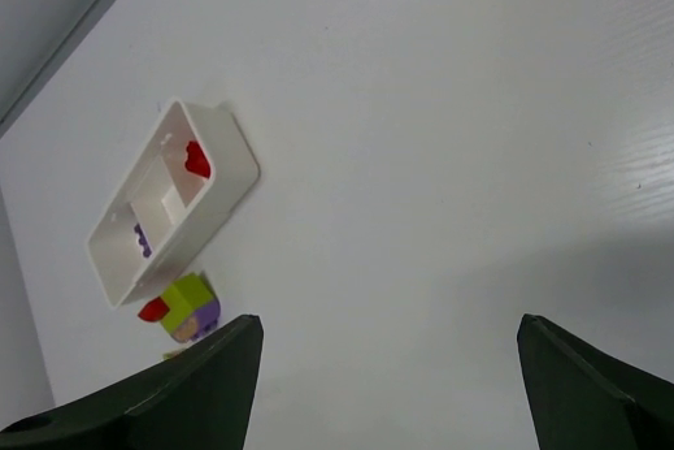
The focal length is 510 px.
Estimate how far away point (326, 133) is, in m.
0.448
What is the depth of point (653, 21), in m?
0.292
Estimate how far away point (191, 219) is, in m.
0.495
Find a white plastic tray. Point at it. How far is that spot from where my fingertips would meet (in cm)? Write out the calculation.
Where the fingertips would meet: at (389, 325), depth ~ 14.9 cm
White plastic tray: at (151, 186), depth ~ 57.4 cm
Forward = object depth - fingertip depth = 57.4 - 14.9 = 42.5 cm
Right of the fingertips ~ -27.7 cm
Down from the fingertips ~ -9.4 cm
Distance = sqrt(forward**2 + right**2 + down**2) = sqrt(42.5**2 + (-27.7)**2 + (-9.4)**2) = 51.6 cm
